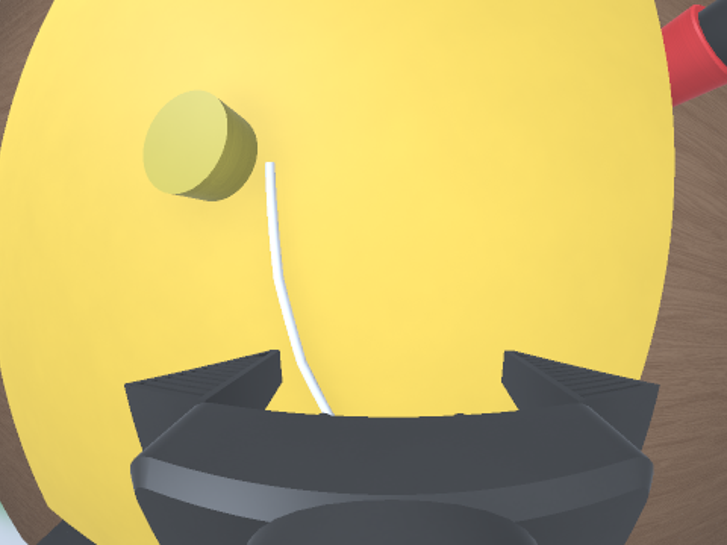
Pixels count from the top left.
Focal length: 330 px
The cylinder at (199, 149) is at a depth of sixteen centimetres.
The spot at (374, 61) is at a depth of nineteen centimetres.
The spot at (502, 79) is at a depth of eighteen centimetres.
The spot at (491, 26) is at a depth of eighteen centimetres.
